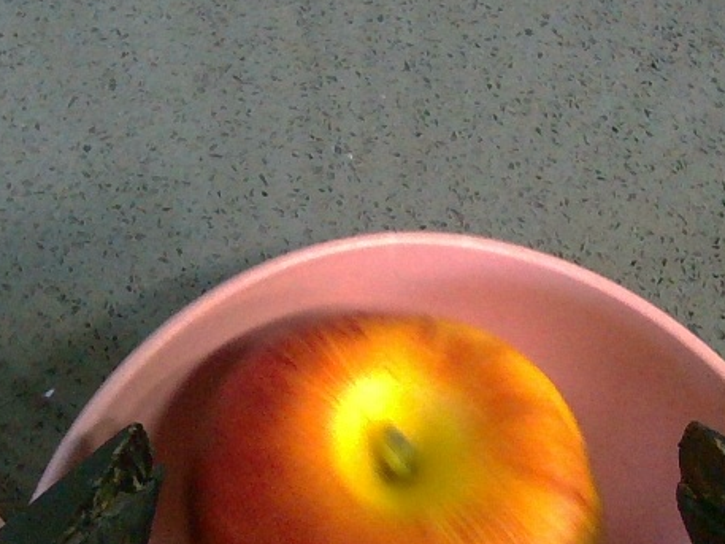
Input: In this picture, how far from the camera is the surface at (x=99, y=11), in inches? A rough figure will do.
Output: 9 inches.
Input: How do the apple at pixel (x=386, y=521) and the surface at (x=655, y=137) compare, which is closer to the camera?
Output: The apple at pixel (x=386, y=521).
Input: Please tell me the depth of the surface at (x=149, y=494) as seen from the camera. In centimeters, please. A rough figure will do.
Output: 9 centimeters.
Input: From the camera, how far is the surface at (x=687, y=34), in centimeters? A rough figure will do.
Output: 24 centimeters.
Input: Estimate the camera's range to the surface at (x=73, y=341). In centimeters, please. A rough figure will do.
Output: 17 centimeters.
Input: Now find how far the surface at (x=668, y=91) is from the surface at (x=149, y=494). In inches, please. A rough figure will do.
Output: 9 inches.
